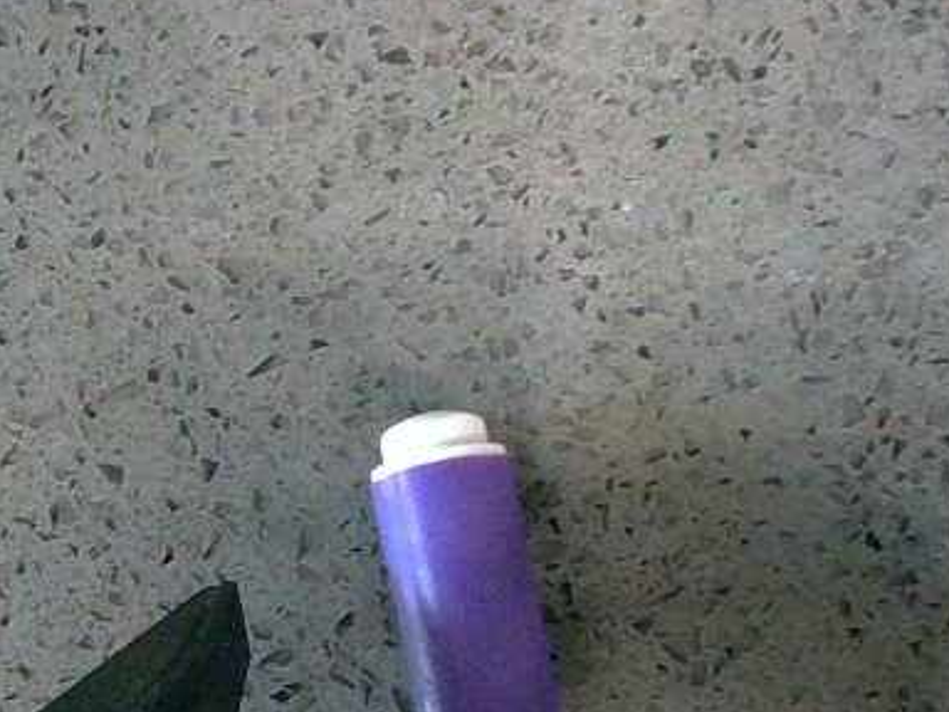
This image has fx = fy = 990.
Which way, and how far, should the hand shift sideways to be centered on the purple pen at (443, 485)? left by 1.9 cm
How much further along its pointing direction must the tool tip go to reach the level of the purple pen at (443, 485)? 0.8 cm
